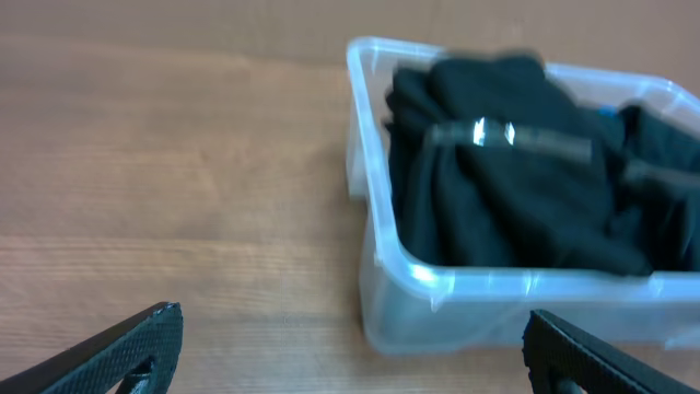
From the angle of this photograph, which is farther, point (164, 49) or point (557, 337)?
point (164, 49)

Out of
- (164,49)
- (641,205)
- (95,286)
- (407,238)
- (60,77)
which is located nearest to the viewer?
(407,238)

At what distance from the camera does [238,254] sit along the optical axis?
0.318 m

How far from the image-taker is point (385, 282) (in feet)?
0.705

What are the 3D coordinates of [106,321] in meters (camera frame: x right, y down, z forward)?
(-0.183, 0.091, 0.261)

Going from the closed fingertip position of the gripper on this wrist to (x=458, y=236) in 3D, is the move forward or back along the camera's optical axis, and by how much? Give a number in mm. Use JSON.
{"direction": "forward", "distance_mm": 115}

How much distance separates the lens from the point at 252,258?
316mm

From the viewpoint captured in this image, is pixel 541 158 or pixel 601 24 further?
pixel 601 24

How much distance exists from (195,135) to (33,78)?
0.236 m

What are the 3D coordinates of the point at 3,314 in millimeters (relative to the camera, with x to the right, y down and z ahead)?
(-252, 83, 254)

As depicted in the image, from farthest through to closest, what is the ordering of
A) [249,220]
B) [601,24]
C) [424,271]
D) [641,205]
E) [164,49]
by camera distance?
[601,24], [164,49], [249,220], [641,205], [424,271]

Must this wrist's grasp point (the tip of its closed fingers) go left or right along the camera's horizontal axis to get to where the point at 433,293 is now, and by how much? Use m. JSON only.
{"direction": "right", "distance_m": 0.040}

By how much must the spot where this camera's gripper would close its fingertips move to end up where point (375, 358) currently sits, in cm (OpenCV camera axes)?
(1.8, 8.9, 17.7)

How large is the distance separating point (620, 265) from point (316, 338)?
20.6cm

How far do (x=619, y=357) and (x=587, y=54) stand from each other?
0.746 meters

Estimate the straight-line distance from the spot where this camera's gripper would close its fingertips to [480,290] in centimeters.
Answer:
10.3

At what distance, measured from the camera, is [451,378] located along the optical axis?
27.1 cm

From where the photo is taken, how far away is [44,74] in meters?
0.456

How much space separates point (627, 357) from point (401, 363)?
0.228m

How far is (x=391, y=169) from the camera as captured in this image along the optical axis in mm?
270

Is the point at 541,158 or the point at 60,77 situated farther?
the point at 60,77

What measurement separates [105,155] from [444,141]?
1.162 ft

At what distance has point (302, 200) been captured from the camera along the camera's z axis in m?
0.374

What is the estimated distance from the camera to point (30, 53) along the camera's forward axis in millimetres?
487

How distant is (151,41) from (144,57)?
0.043 m

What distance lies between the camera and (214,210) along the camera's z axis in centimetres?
34.7

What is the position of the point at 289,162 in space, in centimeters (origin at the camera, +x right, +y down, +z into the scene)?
(-7.4, -4.2, 41.2)
